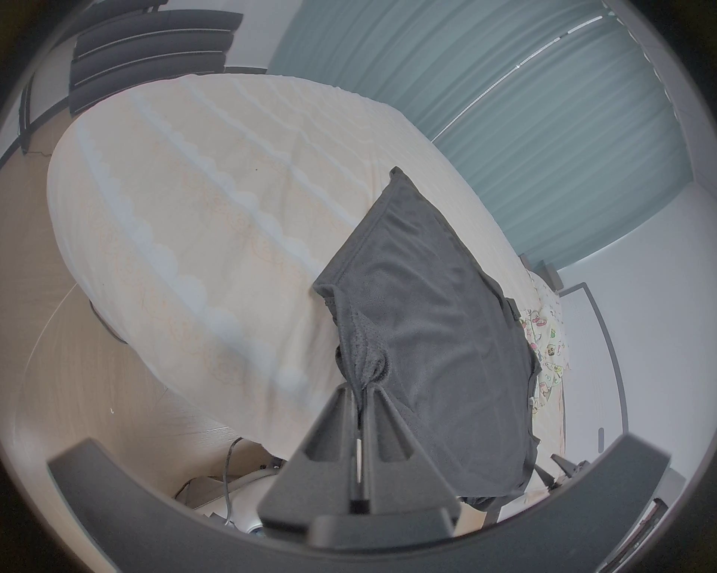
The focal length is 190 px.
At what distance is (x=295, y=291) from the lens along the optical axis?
0.437 feet

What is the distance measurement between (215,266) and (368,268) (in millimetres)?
122

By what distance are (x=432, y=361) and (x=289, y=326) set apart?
0.468ft

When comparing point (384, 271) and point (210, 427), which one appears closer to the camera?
point (384, 271)

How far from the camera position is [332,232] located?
17.7 cm

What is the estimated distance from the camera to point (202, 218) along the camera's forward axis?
109mm

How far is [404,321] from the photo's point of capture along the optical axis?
176 millimetres

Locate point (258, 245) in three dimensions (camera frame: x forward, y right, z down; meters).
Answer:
(0.129, -0.071, -0.029)

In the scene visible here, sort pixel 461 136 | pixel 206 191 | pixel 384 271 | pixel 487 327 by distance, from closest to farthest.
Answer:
pixel 206 191, pixel 384 271, pixel 487 327, pixel 461 136

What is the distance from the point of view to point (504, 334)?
1.110 feet

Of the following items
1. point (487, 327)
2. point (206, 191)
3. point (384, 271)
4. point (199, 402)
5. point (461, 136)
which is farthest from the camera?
point (461, 136)

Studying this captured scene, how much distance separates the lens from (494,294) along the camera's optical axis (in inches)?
14.77

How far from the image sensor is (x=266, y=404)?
0.326 feet

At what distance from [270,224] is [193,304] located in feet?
0.27

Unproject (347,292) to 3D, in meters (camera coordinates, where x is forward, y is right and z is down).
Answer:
(0.152, -0.008, 0.005)

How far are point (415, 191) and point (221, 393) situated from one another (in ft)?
1.20

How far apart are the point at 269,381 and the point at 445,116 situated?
173.5 cm

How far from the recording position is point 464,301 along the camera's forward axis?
27.2 centimetres

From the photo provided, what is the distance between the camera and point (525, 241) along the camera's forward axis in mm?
1423

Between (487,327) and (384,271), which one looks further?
(487,327)

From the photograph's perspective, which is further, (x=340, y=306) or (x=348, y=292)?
(x=348, y=292)

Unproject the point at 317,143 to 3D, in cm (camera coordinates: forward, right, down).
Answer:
(23.2, -5.6, -20.2)
